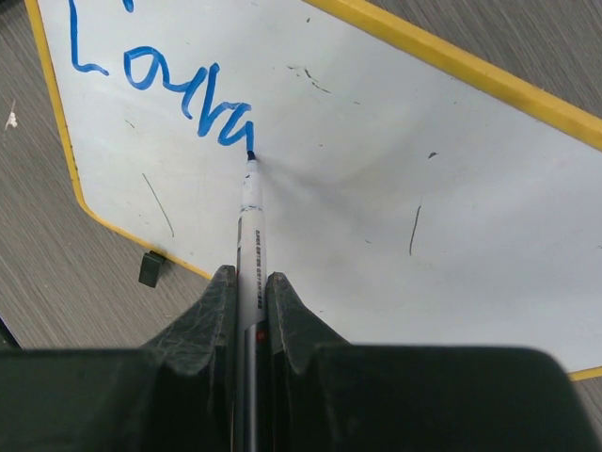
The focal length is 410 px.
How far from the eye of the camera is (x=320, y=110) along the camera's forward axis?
14.4cm

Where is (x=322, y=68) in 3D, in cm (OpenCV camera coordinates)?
(0.6, -5.0, 13.1)

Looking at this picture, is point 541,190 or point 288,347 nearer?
point 288,347

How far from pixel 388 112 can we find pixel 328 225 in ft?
0.23

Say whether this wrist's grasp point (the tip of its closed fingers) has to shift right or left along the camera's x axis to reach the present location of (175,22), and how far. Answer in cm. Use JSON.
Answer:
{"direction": "left", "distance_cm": 2.5}

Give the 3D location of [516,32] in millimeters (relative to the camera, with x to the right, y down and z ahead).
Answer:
(152, -136, 302)

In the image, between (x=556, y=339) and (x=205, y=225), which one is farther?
(x=205, y=225)

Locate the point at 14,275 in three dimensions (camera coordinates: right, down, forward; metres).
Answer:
(-0.225, 0.039, 0.297)

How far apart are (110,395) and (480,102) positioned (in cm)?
12.4

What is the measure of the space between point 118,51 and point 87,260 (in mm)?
198

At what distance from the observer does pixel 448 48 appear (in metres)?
0.12

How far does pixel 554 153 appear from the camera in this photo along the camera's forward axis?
5.01 inches

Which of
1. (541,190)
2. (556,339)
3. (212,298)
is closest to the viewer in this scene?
(212,298)

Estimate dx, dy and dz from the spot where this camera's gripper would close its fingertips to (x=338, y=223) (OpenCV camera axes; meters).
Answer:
(0.034, -0.021, 0.040)

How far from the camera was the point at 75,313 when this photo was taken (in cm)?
30.2

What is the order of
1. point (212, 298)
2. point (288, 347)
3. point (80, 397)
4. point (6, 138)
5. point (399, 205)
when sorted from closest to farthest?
point (80, 397) < point (288, 347) < point (212, 298) < point (399, 205) < point (6, 138)

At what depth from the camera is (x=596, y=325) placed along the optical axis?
178 mm

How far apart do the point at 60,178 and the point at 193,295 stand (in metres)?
0.14

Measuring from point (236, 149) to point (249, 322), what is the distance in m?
0.09

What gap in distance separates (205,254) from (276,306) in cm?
16.4

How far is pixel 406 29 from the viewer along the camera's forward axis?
0.12 m

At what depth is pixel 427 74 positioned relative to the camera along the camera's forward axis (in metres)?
0.12

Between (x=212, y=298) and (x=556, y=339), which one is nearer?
(x=212, y=298)

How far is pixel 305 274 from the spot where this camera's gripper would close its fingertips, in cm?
9.0

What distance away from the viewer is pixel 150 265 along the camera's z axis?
27.2cm

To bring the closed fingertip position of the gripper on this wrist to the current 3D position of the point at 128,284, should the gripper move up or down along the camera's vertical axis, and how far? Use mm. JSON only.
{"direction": "down", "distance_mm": 26}

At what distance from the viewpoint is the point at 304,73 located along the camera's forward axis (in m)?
0.13
